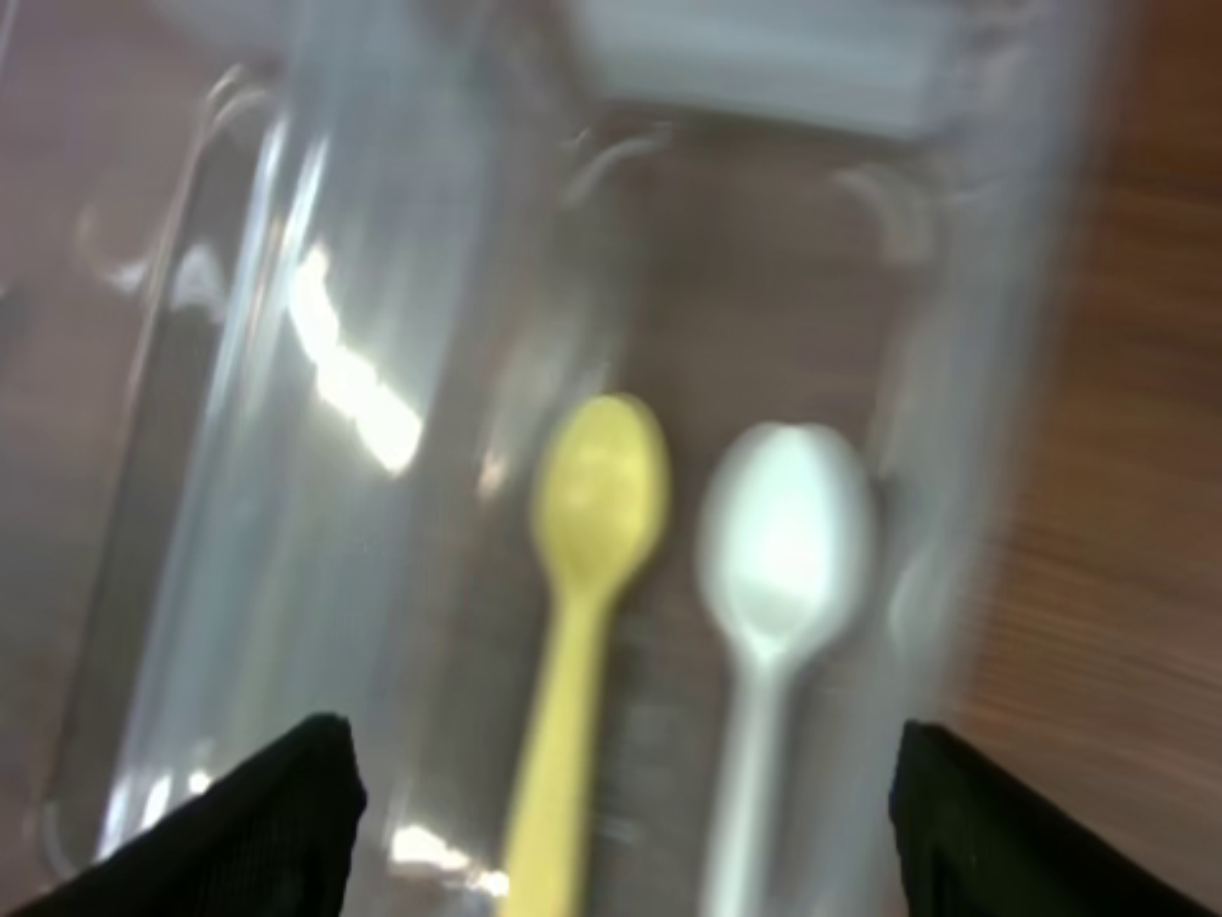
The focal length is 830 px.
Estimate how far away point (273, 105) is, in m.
0.283
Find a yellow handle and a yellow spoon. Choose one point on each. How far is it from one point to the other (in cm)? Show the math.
Yellow handle: pixel (556, 778), depth ≈ 23.6 cm
Yellow spoon: pixel (599, 482), depth ≈ 23.2 cm
Gap in the image plane ≈ 8.5 cm
Depth gap = 23.6 - 23.2 = 0.4 cm
Total distance = √(gap in the image plane² + depth gap²) = √(8.5² + 0.4²) = 8.5 cm
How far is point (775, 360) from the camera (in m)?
0.237
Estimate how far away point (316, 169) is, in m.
0.277
